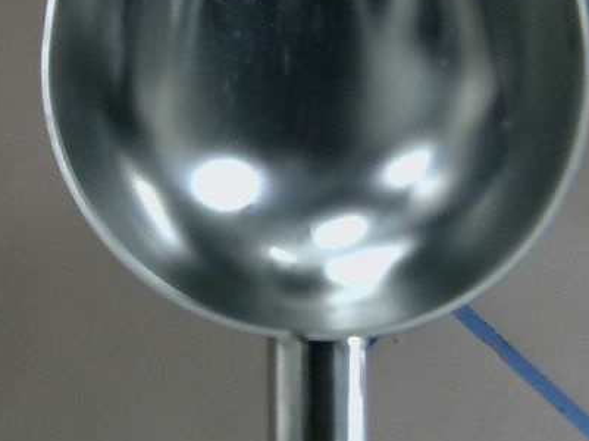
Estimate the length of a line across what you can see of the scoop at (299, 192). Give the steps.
Real size ≈ 9.4 cm
Opposite edges: (72, 192), (561, 192)
Size in the image = 561 - 72 = 489 px
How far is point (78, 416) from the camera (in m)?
0.338
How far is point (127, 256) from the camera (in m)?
0.127
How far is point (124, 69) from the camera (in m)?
0.142
